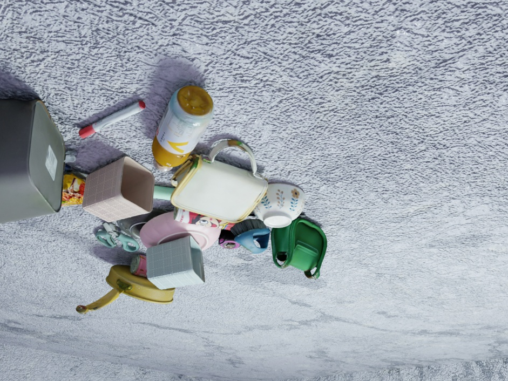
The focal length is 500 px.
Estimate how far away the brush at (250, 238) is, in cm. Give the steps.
Edges: (230, 231), (270, 231)
Actual size parallel to the image plane ~ 8.3 cm
Size in pixels = 270 - 230 = 40 px
Distance = focal length * actual size / size in pixels = 500 * 8.3 / 40 = 103.8 cm
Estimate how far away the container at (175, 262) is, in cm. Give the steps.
Edges: (146, 263), (203, 263)
Actual size parallel to the image plane ~ 12.8 cm
Size in pixels = 203 - 146 = 57 px
Distance = focal length * actual size / size in pixels = 500 * 12.8 / 57 = 112.3 cm
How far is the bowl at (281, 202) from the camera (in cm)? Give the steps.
Edges: (254, 208), (303, 208)
Actual size parallel to the image plane ~ 9.9 cm
Size in pixels = 303 - 254 = 49 px
Distance = focal length * actual size / size in pixels = 500 * 9.9 / 49 = 101.0 cm
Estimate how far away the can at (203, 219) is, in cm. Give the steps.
Edges: (174, 213), (230, 229)
Actual size parallel to the image plane ~ 12.5 cm
Size in pixels = sqrt((230 - 174)**2 + (229 - 213)**2) = 58 px
Distance = focal length * actual size / size in pixels = 500 * 12.5 / 58 = 107.8 cm
